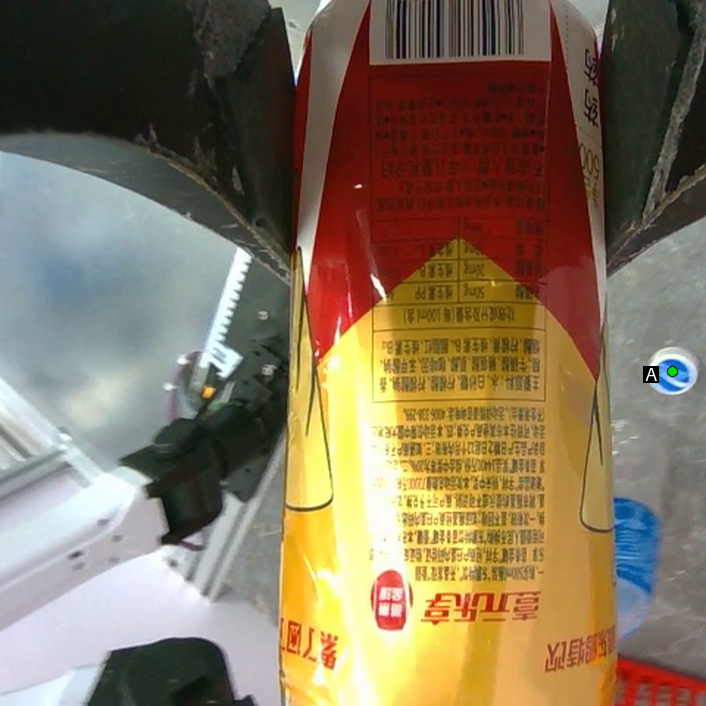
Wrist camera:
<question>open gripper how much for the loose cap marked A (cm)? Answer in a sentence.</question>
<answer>For the loose cap marked A, the width is 3.2 centimeters.</answer>
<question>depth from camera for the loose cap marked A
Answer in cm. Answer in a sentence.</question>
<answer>From the viewpoint of this photo, the loose cap marked A is 39.0 centimeters away.</answer>
